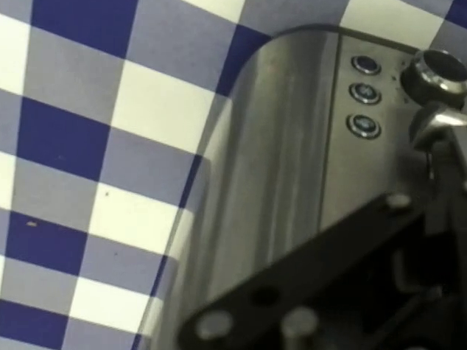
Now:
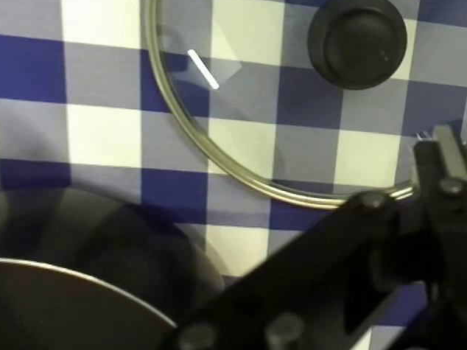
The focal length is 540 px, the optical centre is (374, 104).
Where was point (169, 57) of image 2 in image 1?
out of view
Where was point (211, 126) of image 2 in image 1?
out of view
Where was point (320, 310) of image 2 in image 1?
on the gripper
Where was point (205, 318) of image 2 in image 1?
on the gripper
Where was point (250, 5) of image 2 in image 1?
out of view
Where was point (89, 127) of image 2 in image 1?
out of view
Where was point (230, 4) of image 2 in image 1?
out of view
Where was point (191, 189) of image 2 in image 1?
out of view
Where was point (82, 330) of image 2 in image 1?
out of view
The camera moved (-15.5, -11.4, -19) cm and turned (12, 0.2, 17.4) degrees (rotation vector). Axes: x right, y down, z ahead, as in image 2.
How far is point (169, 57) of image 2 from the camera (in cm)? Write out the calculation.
Match in image 1: out of view, so can't triangulate
Depth ≈ 34.5 cm
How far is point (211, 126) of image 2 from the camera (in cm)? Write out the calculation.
Match in image 1: out of view, so can't triangulate
Depth ≈ 36.3 cm
